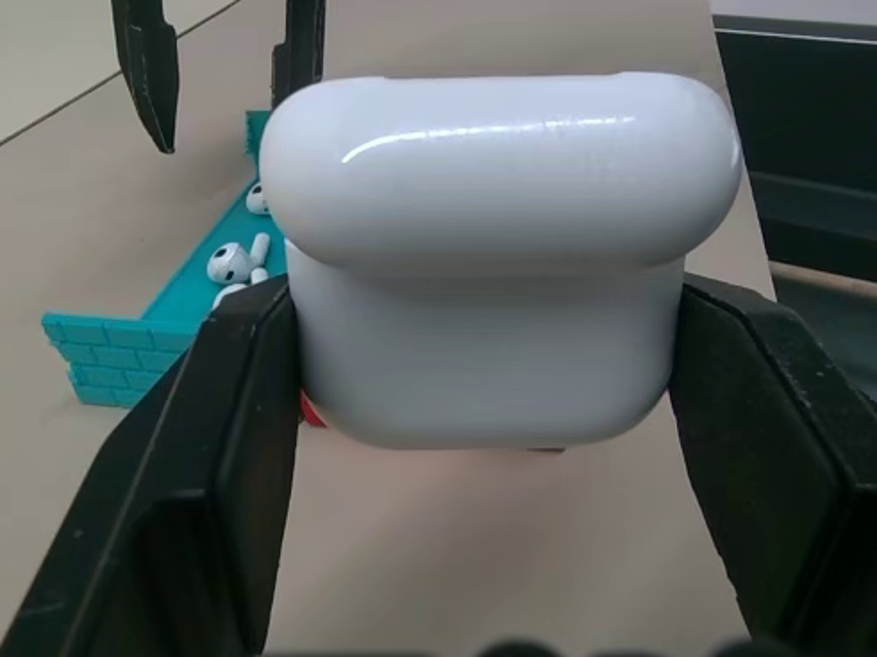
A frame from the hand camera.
lens-to-white case at pixel column 506, row 257 distance ... 7cm
the white case at pixel column 506, row 257 aperture needed ... 5cm
